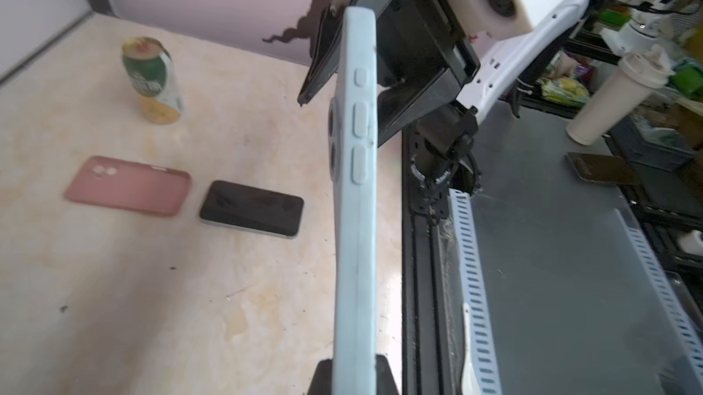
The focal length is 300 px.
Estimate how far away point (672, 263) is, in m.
0.555
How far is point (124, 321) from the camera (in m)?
0.355
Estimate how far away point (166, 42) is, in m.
0.661
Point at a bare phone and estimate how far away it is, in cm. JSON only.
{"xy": [242, 206], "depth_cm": 46.2}
